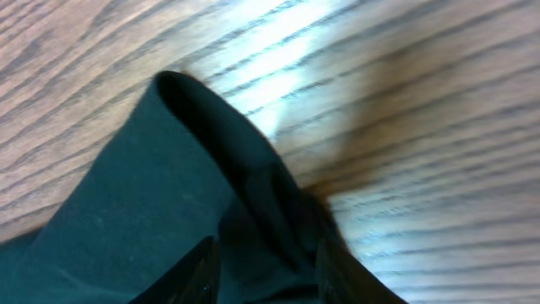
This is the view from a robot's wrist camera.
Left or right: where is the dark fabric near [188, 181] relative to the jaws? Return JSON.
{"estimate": "left"}
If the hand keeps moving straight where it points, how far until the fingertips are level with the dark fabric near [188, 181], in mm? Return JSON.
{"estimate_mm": 33}
